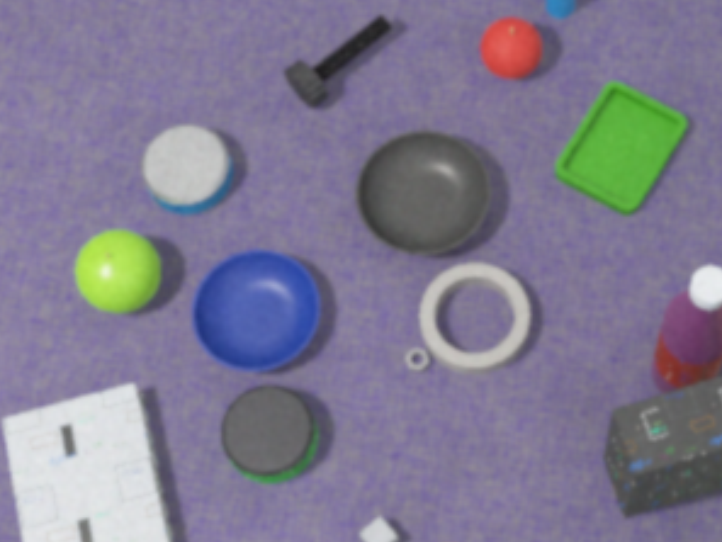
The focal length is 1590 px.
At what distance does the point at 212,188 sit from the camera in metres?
1.53

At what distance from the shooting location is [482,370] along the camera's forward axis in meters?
1.46

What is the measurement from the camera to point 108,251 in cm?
147.4

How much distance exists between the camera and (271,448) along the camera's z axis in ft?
4.70

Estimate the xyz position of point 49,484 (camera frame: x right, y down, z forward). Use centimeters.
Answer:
(-27.7, 19.0, 144.3)

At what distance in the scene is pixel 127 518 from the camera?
1.43 metres

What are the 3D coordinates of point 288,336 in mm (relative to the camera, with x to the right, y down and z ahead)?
(-68, 61, 1500)

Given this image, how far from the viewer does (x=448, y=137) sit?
1526 mm

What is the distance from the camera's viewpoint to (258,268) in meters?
1.52

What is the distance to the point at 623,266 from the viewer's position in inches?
58.97
